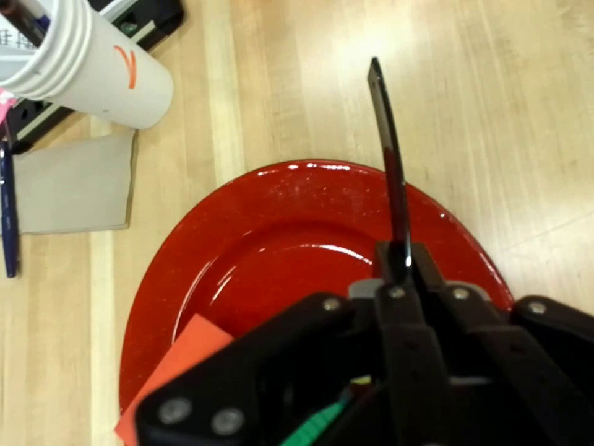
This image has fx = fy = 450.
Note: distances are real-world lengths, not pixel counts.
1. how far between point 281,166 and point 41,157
28.0 centimeters
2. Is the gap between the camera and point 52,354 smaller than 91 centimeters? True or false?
true
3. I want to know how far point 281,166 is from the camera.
28.9 centimeters
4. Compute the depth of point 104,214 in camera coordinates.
38.8 centimeters
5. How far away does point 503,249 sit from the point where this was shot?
24.1 centimeters
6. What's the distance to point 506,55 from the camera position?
25.6 centimeters
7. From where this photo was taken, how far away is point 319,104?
30.9 centimeters
